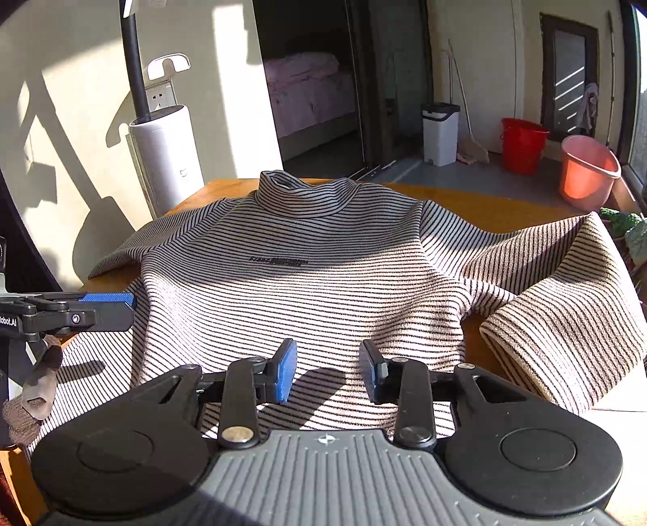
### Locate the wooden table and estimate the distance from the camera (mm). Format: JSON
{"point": [485, 206], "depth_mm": 310}

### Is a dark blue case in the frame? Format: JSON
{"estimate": false}

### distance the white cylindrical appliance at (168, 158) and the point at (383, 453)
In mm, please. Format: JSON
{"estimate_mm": 492}

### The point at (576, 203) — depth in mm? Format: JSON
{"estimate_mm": 1220}

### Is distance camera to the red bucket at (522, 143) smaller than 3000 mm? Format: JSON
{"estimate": true}

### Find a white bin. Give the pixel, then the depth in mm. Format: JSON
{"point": [440, 133], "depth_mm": 1644}

